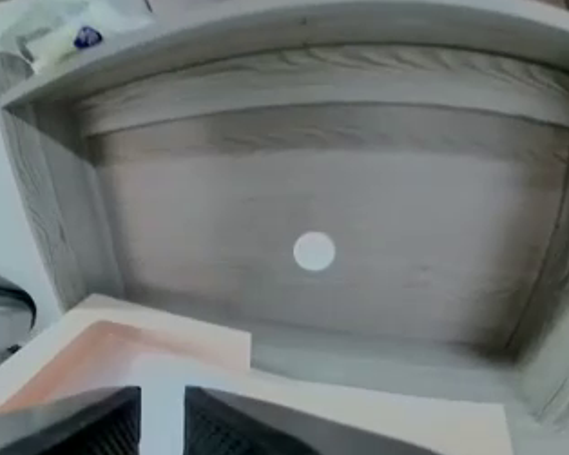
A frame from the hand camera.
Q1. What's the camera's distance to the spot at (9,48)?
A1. approximately 6.3 inches

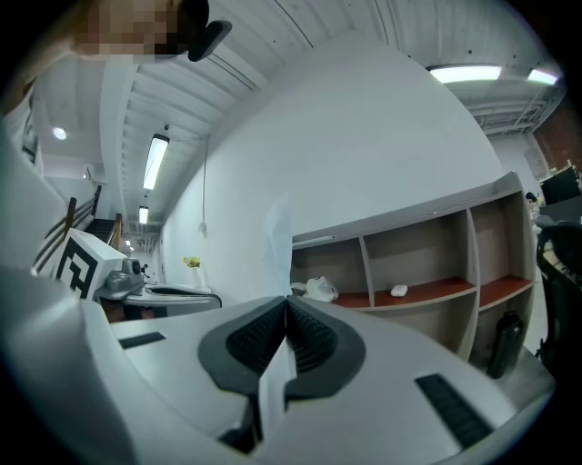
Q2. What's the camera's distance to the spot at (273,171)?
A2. approximately 29.7 inches

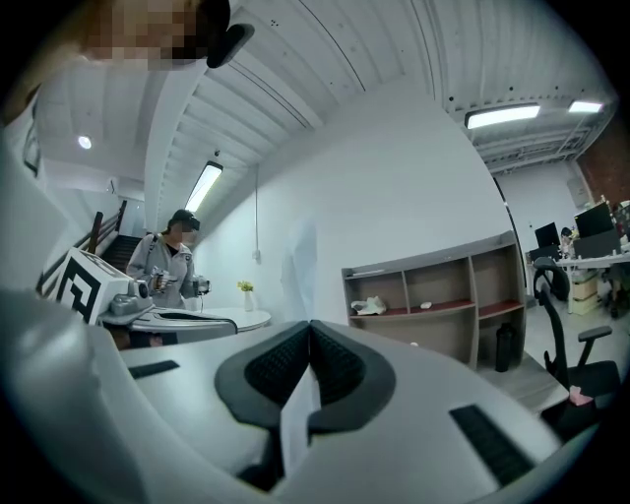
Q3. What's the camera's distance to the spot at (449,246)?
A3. approximately 24.1 inches

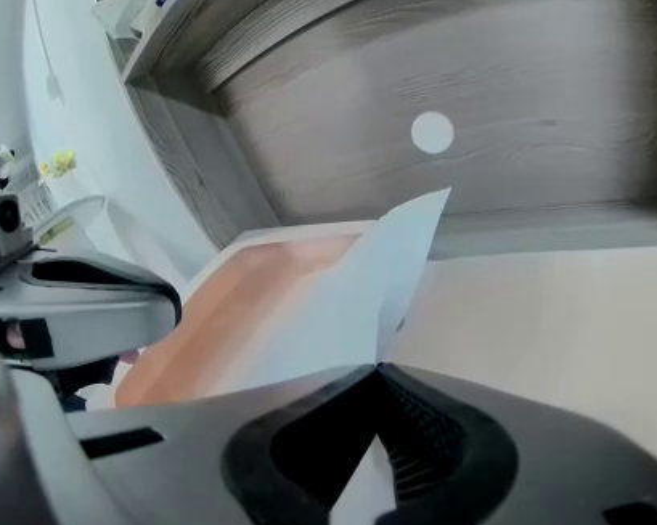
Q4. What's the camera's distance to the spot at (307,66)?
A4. approximately 9.8 inches

